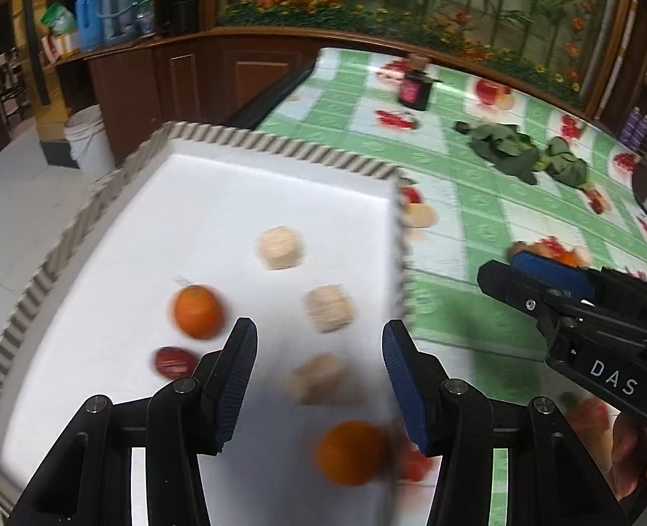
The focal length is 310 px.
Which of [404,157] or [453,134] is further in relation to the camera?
[453,134]

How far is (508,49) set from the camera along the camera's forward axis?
36.81 inches

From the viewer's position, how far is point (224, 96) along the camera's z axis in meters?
1.240

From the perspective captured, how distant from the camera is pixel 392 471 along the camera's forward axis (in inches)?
4.89

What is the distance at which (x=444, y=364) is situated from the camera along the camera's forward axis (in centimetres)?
18.6

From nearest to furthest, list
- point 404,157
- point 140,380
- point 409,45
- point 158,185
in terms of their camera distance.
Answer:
point 140,380 → point 158,185 → point 404,157 → point 409,45

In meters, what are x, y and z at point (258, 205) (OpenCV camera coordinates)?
(-0.054, -0.048, 0.250)

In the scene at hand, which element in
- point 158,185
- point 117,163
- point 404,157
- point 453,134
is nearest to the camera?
point 158,185

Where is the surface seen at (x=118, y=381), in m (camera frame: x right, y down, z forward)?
(-0.119, 0.070, 0.143)

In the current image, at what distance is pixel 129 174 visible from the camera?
0.211 metres

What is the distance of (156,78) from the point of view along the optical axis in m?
1.023

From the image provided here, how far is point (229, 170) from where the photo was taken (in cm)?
27.1

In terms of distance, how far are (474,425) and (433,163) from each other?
338 mm

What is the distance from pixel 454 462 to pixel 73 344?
0.688 ft

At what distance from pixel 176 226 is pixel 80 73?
6.244 ft

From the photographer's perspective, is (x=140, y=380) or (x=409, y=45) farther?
(x=409, y=45)

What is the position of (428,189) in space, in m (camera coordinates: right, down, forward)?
(0.111, -0.077, 0.308)

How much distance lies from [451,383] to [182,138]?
296 millimetres

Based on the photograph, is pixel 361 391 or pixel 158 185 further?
pixel 158 185

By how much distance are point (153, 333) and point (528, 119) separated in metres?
0.696

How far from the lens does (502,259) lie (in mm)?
255

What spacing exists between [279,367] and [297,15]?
52.00 inches

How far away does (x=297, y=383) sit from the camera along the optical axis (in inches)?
5.84
